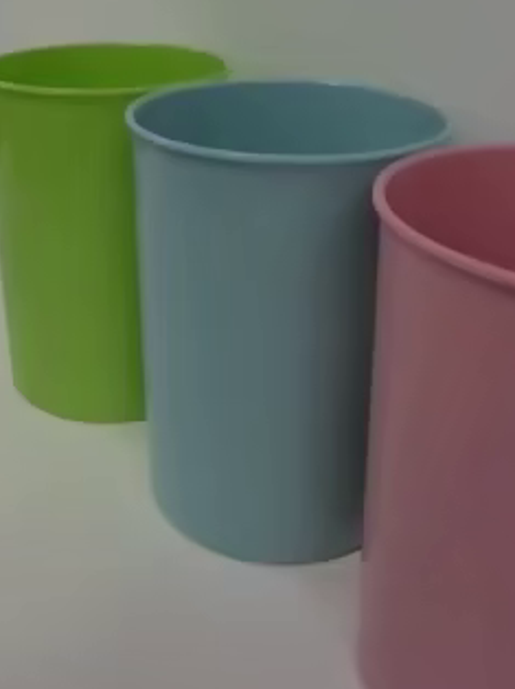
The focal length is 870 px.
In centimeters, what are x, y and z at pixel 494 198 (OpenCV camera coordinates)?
(10.5, -6.5, 38.1)

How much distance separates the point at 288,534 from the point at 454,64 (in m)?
0.26

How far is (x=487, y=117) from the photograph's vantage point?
0.45 m

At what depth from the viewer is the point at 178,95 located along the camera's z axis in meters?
0.46

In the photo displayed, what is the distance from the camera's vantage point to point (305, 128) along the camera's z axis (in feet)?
1.60

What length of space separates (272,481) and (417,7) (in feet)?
0.88

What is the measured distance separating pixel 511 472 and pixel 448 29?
10.56 inches

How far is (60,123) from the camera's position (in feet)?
1.53

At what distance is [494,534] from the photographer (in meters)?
0.30

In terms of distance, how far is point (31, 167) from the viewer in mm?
490

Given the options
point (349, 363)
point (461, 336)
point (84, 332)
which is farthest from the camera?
point (84, 332)

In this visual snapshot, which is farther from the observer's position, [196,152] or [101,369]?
[101,369]

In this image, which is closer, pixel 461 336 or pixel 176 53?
pixel 461 336

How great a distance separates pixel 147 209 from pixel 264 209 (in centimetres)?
7.0

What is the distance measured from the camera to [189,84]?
0.47 meters

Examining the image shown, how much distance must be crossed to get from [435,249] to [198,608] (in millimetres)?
252

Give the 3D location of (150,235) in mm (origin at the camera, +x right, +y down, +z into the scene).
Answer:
(-53, -54, 419)

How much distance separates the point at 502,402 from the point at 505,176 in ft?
0.46

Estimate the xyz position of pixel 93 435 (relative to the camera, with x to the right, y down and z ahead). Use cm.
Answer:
(-10.8, 5.8, 57.8)

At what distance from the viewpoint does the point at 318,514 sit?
1.478 ft

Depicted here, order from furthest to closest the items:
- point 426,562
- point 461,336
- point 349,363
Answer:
point 349,363 → point 426,562 → point 461,336

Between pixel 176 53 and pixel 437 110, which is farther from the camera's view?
pixel 176 53

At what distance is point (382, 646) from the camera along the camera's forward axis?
1.243ft
